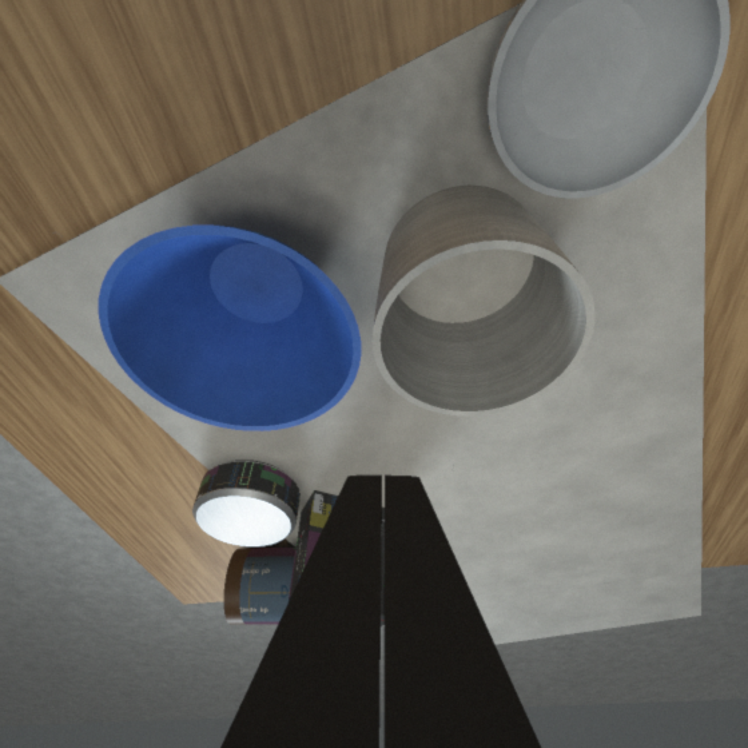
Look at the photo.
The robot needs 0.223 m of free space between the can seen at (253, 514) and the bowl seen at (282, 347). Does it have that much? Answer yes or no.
No
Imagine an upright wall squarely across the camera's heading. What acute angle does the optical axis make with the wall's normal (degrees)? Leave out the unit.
48
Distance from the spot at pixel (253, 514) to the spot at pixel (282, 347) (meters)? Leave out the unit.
0.166
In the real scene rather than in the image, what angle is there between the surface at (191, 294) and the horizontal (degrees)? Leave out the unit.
59
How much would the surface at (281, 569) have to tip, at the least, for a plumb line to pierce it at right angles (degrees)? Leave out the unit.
89
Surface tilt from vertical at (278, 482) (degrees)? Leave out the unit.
0
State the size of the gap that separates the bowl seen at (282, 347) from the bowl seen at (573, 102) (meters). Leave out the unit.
0.090
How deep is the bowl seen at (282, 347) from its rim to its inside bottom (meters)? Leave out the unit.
0.057
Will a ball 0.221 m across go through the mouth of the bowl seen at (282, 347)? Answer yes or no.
No
